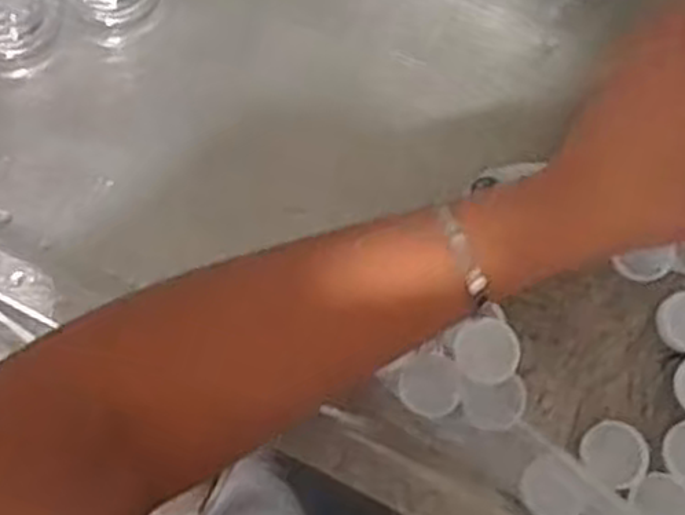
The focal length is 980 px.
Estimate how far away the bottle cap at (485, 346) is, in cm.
48.6
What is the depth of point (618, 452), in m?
0.48
